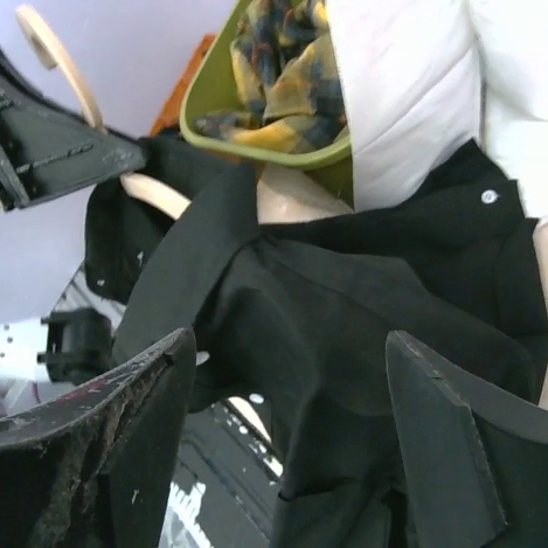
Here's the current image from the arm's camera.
Relative to where the hand is now, is the cloth seen at x=276, y=44 left or right?

left

Tool tip moves 300 mm along its heading. Still short of the cloth seen at x=276, y=44 afterwards? (yes/no)

yes

